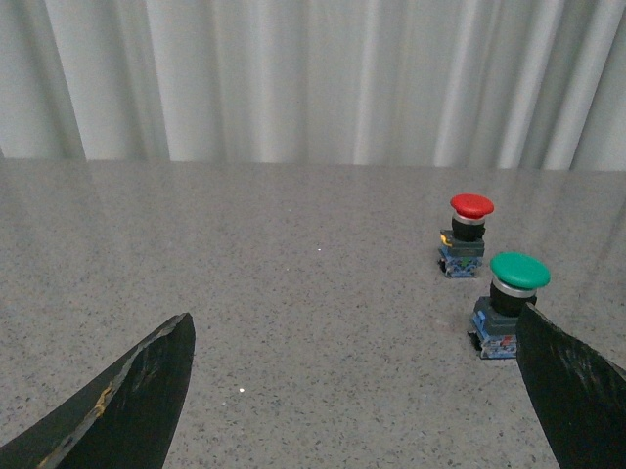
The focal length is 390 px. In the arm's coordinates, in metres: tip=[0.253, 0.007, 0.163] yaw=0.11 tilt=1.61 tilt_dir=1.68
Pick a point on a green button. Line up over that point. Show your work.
Green button: at (519, 272)
Going straight down, the gripper lands: below the picture
Gap right in the picture ~ 0.131 m
Gap up in the picture ~ 0.139 m
Picture right, in the arm's axes = (cos(yaw), sin(yaw)) = (cos(0.11), sin(0.11)) = (0.994, 0.110)
Picture up, in the arm's axes = (-sin(yaw), cos(yaw)) = (-0.110, 0.994)
Move = gap right * picture right + gap up * picture up = 0.131 * (0.994, 0.110) + 0.139 * (-0.110, 0.994) = (0.115, 0.153) m
Goal = tip + move = (0.253, 0.007) + (0.115, 0.153) = (0.368, 0.160) m
Length of the move = sqrt(0.115**2 + 0.153**2) = 0.191 m
Lined up before the move (within 0.02 m)? 0.191 >= 0.02, so no
